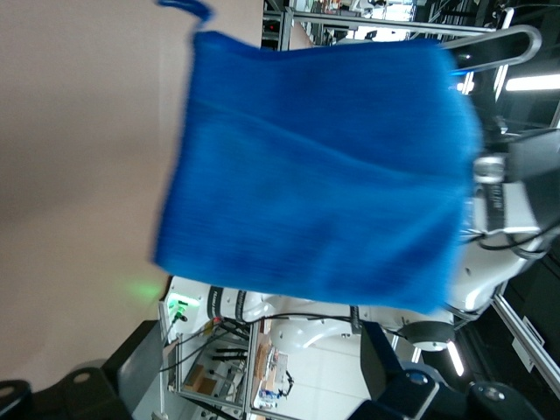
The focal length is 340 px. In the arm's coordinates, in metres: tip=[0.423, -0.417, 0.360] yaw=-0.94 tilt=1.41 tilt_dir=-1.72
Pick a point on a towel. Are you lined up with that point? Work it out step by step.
Towel: at (315, 166)
Spot straight below the gripper: left of the picture
Error right in the picture ~ 0.064 m
Error up in the picture ~ 0.059 m
Picture right, in the arm's axes = (cos(yaw), sin(yaw)) = (cos(-0.94), sin(-0.94)) = (0.590, -0.808)
Picture up, in the arm's axes = (-sin(yaw), cos(yaw)) = (0.808, 0.590)
Move = error right * picture right + error up * picture up = 0.064 * (0.590, -0.808) + 0.059 * (0.808, 0.590) = (0.085, -0.017) m
New position = tip + move = (0.423, -0.417) + (0.085, -0.017) = (0.508, -0.434) m
Length of the move = sqrt(0.085**2 + (-0.017)**2) = 0.087 m
Lined up (within 0.02 m)? 0.087 >= 0.02, so no
